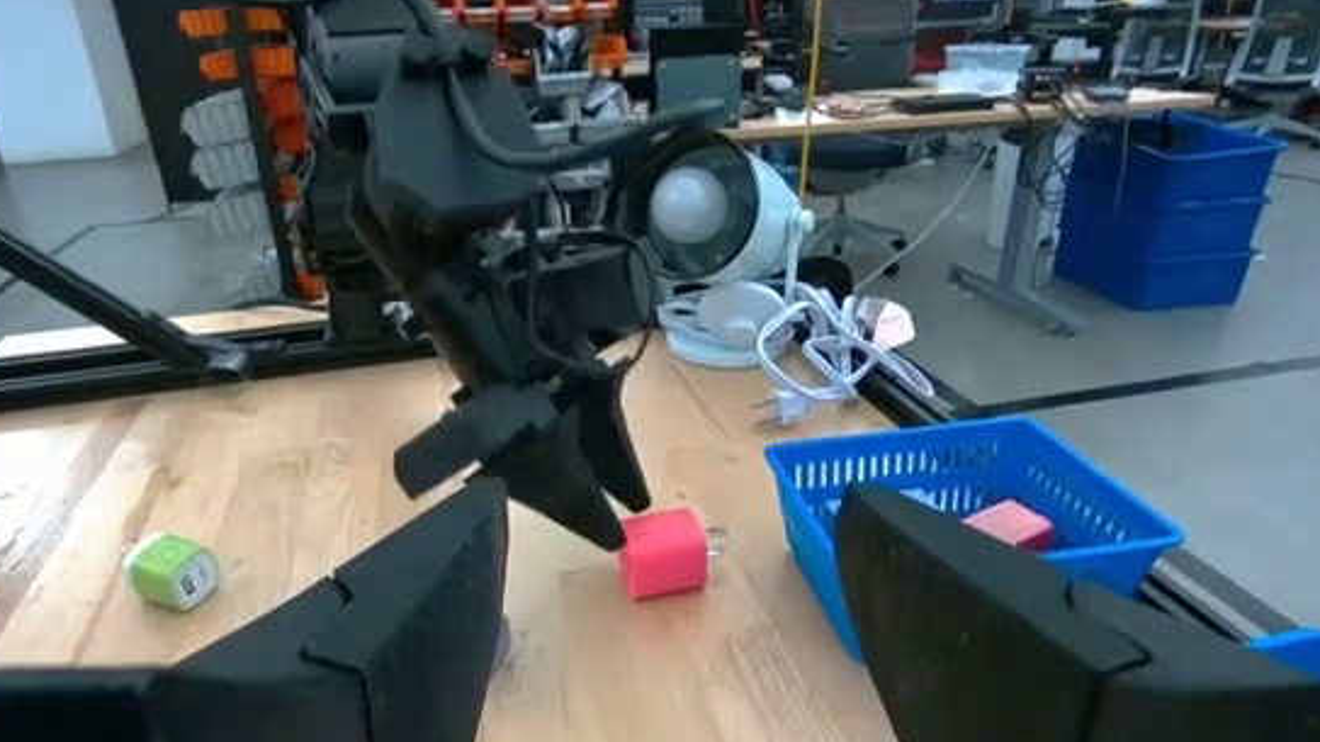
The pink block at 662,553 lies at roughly 0.388m from the camera.
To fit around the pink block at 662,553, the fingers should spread 0.042m.
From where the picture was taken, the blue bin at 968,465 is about 0.434m away.
